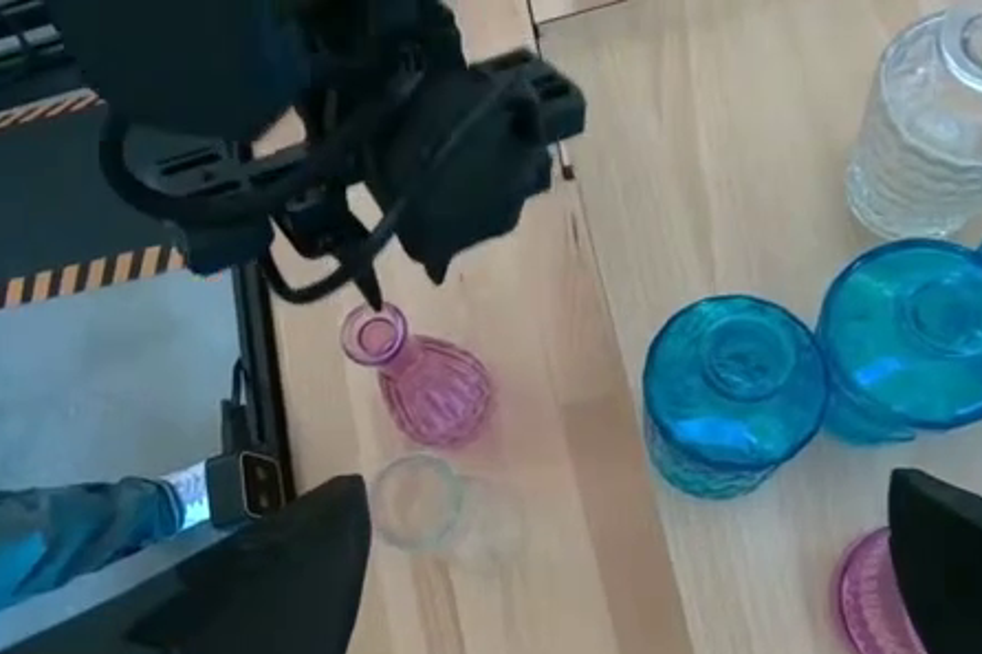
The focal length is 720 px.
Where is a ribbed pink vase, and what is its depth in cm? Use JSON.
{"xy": [437, 386], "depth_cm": 42.4}
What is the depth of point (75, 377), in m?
1.412
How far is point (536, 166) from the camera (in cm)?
25.4
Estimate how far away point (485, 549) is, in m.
0.467
